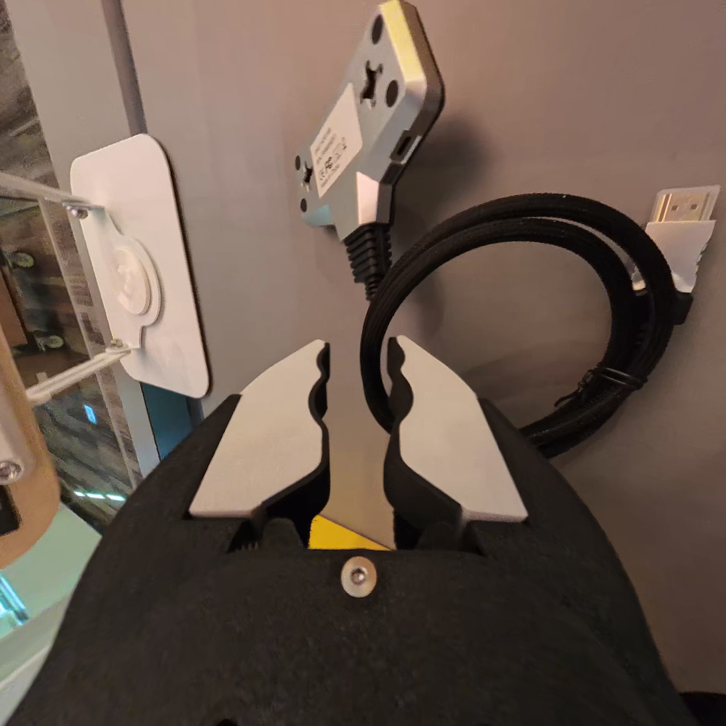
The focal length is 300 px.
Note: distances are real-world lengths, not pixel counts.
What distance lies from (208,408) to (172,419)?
7.8cm

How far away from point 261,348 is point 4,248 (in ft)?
11.644

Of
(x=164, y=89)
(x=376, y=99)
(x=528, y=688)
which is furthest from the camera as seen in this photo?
(x=164, y=89)

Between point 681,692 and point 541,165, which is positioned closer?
point 541,165

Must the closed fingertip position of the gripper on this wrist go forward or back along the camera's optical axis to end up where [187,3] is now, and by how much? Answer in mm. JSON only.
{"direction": "forward", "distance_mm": 46}

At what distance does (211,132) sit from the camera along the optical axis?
8.25 inches

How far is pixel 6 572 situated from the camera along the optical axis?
2.997 metres

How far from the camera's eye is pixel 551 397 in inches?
6.13

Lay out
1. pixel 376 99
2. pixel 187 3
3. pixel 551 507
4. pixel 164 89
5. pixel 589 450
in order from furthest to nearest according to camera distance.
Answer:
pixel 164 89, pixel 187 3, pixel 589 450, pixel 376 99, pixel 551 507

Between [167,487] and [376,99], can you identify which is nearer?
[167,487]

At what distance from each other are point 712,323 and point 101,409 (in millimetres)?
3212

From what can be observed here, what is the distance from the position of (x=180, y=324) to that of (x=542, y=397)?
299 millimetres

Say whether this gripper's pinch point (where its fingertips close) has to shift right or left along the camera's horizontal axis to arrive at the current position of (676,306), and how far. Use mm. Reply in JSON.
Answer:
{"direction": "right", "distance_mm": 117}

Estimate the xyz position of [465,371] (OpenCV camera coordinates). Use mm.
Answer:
(58, 5, 173)

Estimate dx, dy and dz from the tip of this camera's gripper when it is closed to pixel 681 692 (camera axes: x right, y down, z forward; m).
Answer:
(0.175, 0.188, 0.022)

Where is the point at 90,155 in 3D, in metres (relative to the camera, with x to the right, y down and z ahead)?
(-0.248, -0.189, 0.277)

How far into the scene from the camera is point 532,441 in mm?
141

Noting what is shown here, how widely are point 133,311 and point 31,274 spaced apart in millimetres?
3047

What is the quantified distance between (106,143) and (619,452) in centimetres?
43.9

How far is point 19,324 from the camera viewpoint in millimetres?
2061

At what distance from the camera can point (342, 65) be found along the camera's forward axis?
6.20 inches

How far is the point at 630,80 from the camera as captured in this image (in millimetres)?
112

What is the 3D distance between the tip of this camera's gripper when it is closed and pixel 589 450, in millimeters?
128

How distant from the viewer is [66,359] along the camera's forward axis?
240.3 centimetres

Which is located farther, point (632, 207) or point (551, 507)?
point (632, 207)

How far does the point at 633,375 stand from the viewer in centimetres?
12.2

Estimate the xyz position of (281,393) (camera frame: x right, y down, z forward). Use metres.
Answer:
(-0.025, 0.010, 0.094)
